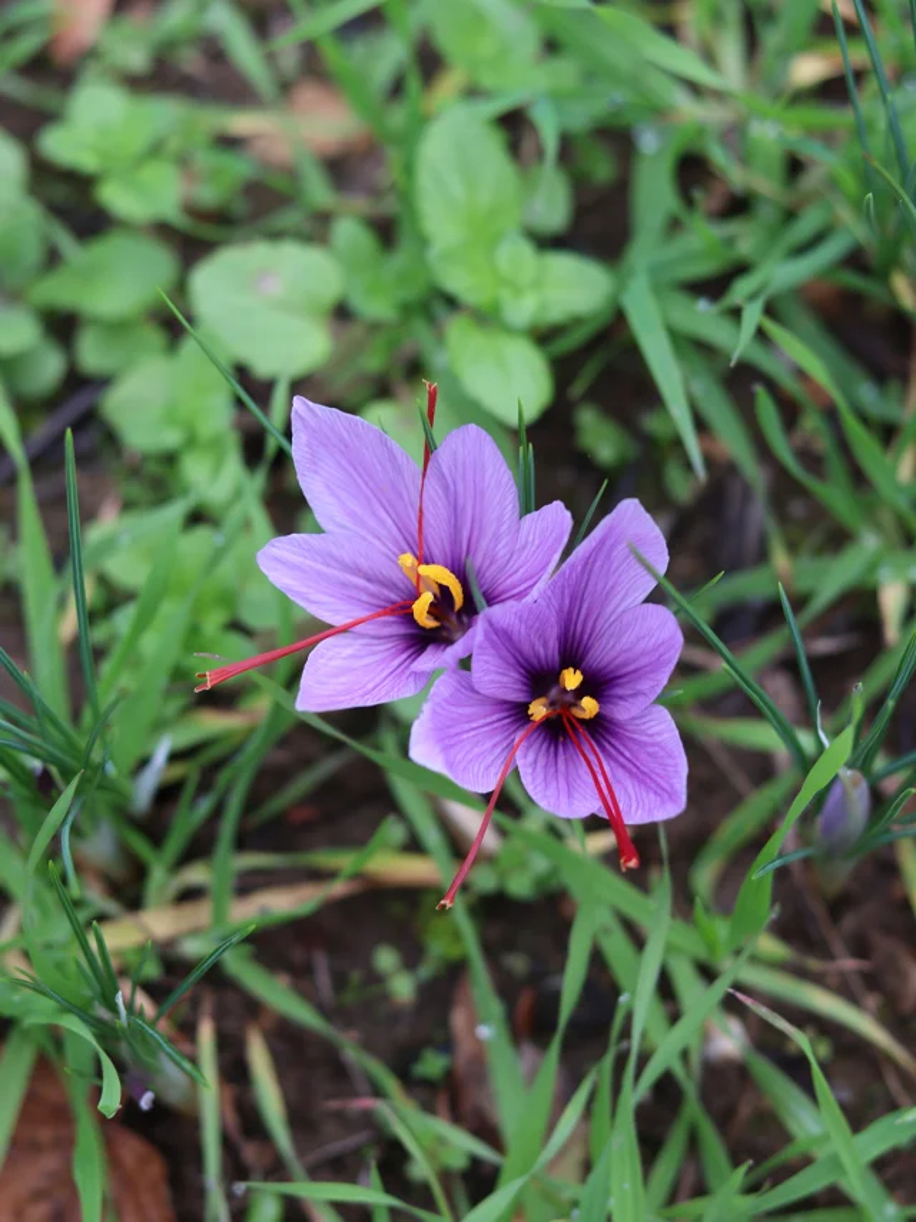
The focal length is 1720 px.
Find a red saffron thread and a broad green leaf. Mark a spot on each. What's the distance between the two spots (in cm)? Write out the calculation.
Red saffron thread: pixel (289, 650), depth ~ 28.7 cm
Broad green leaf: pixel (763, 886), depth ~ 30.4 cm
Difference across the image ~ 9.2 cm
Depth difference = 30.4 - 28.7 = 1.7 cm
Distance = sqrt(difference across the image**2 + depth difference**2) = sqrt(9.2**2 + 1.7**2) = 9.4 cm
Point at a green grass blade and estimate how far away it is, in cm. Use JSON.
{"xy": [79, 575], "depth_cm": 30.2}
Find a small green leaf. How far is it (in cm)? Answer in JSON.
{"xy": [465, 201], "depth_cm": 39.3}
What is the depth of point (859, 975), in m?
0.37
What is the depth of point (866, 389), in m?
0.42
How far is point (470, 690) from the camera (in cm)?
28.5
